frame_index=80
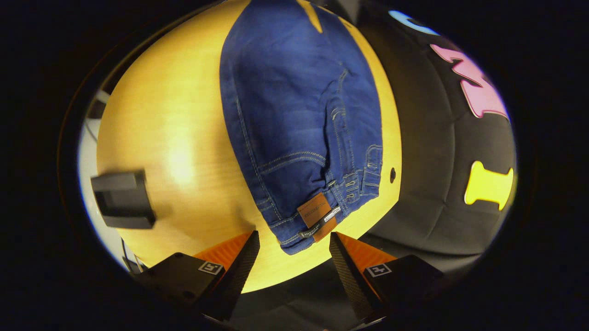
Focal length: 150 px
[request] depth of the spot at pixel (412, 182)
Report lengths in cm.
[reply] 41.5 cm
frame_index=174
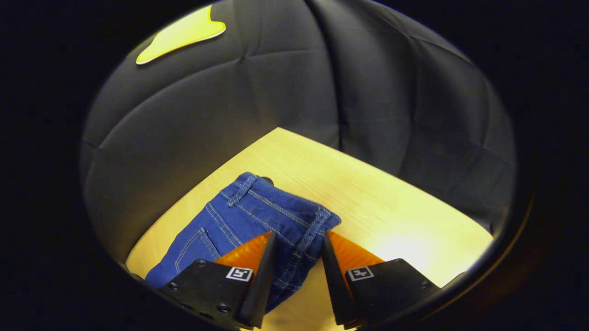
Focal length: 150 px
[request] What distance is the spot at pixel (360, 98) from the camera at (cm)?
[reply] 41.9 cm
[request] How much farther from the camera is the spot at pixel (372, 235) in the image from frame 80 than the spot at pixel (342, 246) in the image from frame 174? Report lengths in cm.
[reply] 48.6 cm
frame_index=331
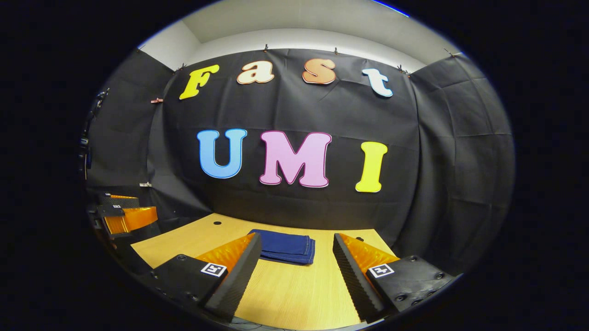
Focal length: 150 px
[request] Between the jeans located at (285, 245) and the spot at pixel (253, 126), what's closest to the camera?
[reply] the jeans located at (285, 245)
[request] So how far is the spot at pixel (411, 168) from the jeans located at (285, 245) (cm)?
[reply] 87.8 cm
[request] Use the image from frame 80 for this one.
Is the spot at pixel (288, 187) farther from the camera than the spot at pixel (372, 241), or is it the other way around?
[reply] the spot at pixel (372, 241)
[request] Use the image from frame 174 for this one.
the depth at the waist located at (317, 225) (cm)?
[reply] 14.8 cm
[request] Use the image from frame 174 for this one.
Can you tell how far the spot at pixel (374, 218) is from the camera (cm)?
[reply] 16.5 cm
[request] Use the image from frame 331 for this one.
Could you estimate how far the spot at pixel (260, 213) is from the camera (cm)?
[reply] 83.2 cm
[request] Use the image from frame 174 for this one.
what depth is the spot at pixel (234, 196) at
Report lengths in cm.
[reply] 22.9 cm
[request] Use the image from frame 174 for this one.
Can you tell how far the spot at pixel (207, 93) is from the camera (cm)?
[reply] 20.0 cm
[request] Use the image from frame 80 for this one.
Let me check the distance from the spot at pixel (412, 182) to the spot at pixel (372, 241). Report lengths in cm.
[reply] 35.8 cm
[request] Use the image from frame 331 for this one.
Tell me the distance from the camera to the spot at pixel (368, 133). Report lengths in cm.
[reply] 72.3 cm
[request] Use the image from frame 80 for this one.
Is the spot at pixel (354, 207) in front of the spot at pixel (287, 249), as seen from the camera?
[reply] no
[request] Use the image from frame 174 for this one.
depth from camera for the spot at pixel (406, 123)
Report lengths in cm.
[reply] 40.1 cm
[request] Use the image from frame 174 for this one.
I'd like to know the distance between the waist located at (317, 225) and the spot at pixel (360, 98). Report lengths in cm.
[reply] 48.0 cm
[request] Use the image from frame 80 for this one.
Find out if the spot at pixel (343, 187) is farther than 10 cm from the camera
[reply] yes
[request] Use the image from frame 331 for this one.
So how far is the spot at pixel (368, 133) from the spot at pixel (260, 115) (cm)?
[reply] 61.2 cm
